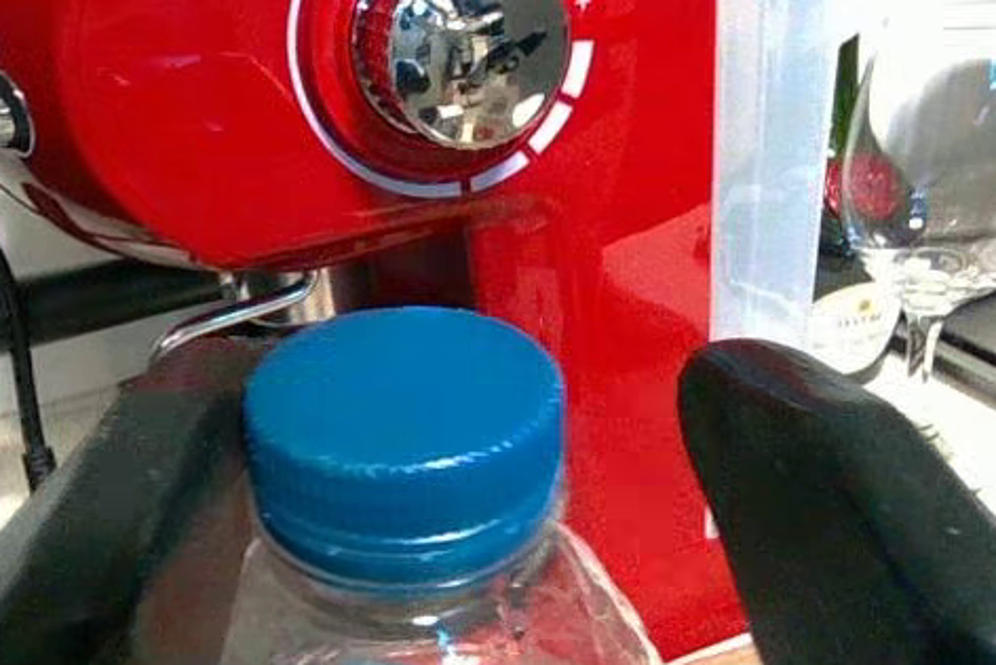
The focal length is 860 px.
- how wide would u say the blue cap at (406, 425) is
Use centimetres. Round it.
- Roughly 3 cm.
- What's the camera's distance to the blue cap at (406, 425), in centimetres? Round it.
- About 8 cm.
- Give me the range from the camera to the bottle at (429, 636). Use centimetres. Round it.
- It's about 9 cm away.
